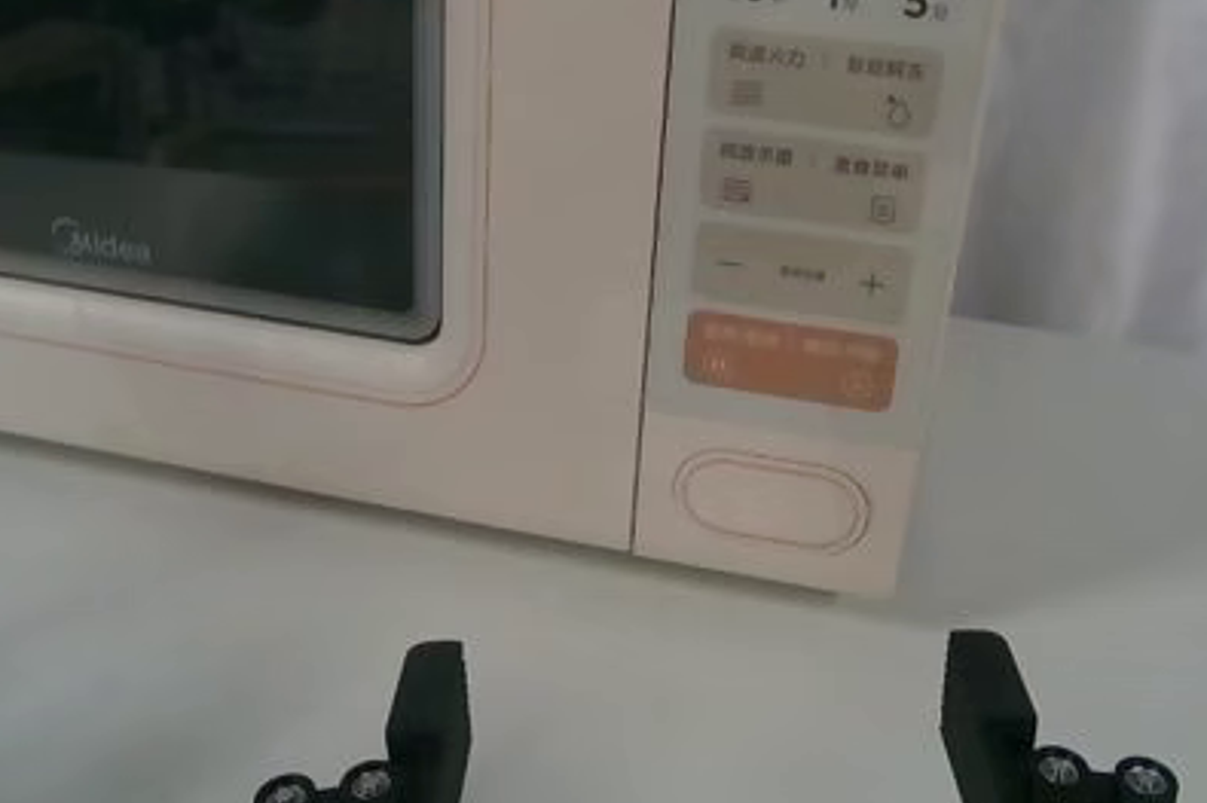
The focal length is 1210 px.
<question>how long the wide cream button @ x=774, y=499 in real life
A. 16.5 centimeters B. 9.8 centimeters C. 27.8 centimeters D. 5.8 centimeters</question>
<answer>D</answer>
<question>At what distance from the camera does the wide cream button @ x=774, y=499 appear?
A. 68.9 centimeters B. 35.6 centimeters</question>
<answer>B</answer>
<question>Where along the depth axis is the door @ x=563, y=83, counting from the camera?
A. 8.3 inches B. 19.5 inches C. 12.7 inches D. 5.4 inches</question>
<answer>C</answer>
